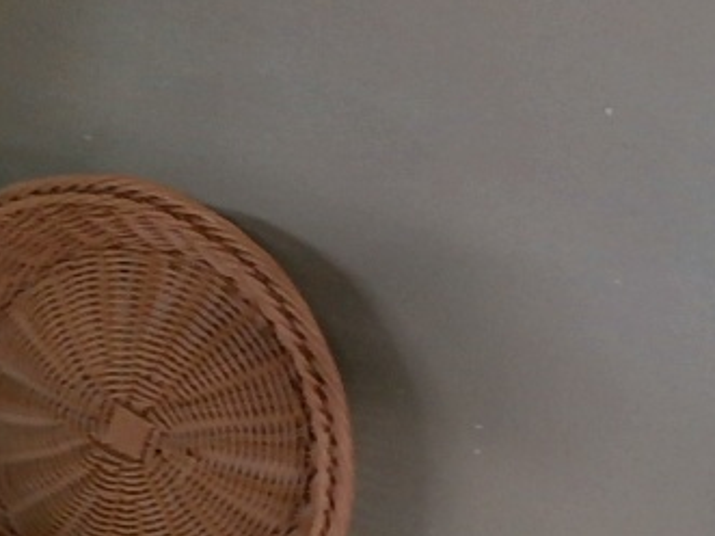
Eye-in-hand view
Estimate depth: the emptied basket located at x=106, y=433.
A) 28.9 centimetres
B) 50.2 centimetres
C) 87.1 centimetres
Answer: B
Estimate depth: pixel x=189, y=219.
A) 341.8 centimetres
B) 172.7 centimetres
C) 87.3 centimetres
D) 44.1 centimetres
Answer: D
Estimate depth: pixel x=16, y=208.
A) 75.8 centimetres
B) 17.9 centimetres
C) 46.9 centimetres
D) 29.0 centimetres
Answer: C
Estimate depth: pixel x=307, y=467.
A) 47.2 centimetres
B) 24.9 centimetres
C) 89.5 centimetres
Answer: A
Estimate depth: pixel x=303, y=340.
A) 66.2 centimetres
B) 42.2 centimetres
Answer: B
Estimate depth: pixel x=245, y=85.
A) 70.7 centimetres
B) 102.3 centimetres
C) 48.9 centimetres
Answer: C
